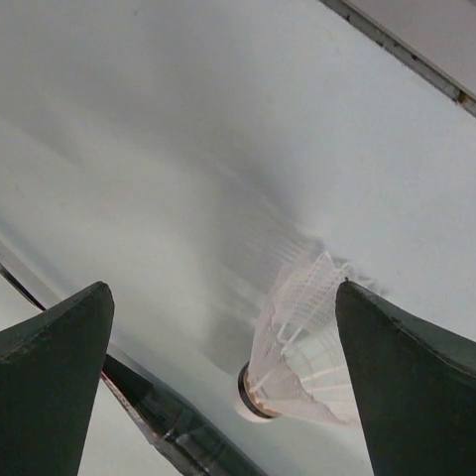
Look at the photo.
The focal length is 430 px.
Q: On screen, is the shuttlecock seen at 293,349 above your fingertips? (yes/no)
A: no
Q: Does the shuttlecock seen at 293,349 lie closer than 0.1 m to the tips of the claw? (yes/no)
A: yes
